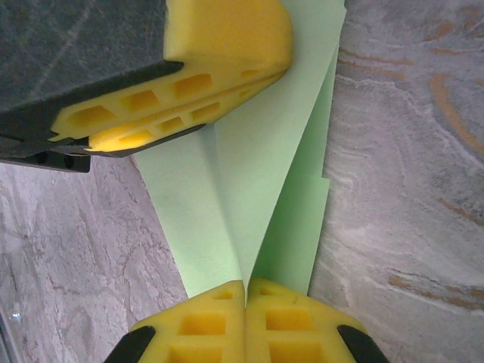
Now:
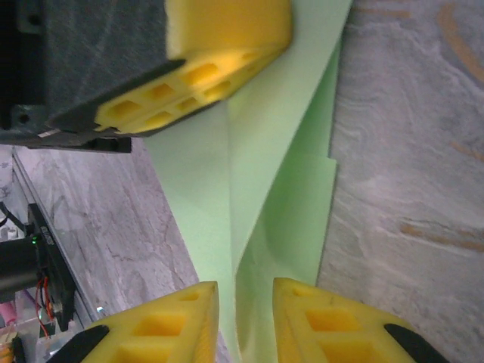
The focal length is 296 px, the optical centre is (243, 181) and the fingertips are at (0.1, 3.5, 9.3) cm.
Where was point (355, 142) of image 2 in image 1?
[347, 189]
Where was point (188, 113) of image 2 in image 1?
[171, 134]
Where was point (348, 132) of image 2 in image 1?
[339, 179]
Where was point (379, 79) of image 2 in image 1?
[373, 131]
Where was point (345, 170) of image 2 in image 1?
[334, 216]
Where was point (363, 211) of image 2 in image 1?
[351, 259]
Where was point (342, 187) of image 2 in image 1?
[331, 233]
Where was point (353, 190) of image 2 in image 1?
[342, 237]
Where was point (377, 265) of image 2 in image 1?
[363, 317]
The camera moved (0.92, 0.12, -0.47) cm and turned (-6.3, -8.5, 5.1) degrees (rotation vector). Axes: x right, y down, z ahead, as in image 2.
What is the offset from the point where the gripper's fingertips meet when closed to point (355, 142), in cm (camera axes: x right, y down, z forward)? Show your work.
In image 1: (347, 189)
Lens distortion: small
Without the rotation = (347, 189) rotated by (6.3, 8.5, -5.1) degrees = (399, 144)
Shift in x = 399 − 355 = 44 px
Pixels from centre = 399 − 243 = 156 px
Depth = (focal length × move right − pixels from centre × move ahead) / shift = (296 × 0.92 − 156 × (-0.47)) / 44 = (272.32 − (-73.32)) / 44 = 345.64 / 44 = 7.9 cm
Right of the camera = (x − centre x) × depth / focal length = (355 − 243) × 7.9 / 296 = 3.0 cm
Down from the camera = (y − centre y) × depth / focal length = (142 − 181) × 7.9 / 296 = -1.0 cm
Offset = (right, down, depth) − fingertips = (3.0, -1.0, 7.9) − (0.1, 3.5, 9.3) = (2.9, -4.5, -1.4) cm
Between the fingers? no
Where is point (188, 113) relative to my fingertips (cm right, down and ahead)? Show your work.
In image 1: (171, 134)
Lens distortion: small
Without the rotation = (171, 134) rotated by (6.3, 8.5, -5.1) degrees = (210, 106)
Shift in x = 210 − 188 = 22 px
Pixels from centre = 210 − 243 = -33 px
Depth = (focal length × move right − pixels from centre × move ahead) / shift = (296 × 0.92 − (-33) × (-0.47)) / 22 = (272.32 − 15.51) / 22 = 256.81 / 22 = 11.7 cm
Right of the camera = (x − centre x) × depth / focal length = (188 − 243) × 11.7 / 296 = -2.2 cm
Down from the camera = (y − centre y) × depth / focal length = (113 − 181) × 11.7 / 296 = -2.7 cm
Offset = (right, down, depth) − fingertips = (-2.2, -2.7, 11.7) − (0.1, 3.5, 9.3) = (-2.3, -6.2, 2.4) cm
Between the fingers? no
